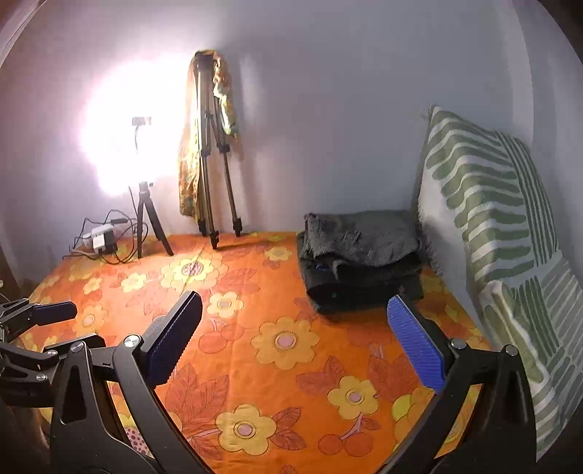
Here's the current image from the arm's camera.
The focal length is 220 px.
what is distance between the small black tripod @ <144, 199> and the spot at <215, 213> Approximately 21.2 centimeters
The spot at <391, 393> and the spot at <104, 213>: which is further from the camera? The spot at <104, 213>
Judging from the image, how far is the spot at <347, 80> from the spot at <177, 228>? Approximately 64.9 centimeters
Depth check: is the small black tripod @ <144, 199> in front of the spot at <364, 412> from the camera's point of view? Yes or no? No
Range to the spot at <177, 228>? Approximately 63.1 centimeters
distance the spot at <364, 412> and the spot at <391, 393> Approximately 4.8 centimeters
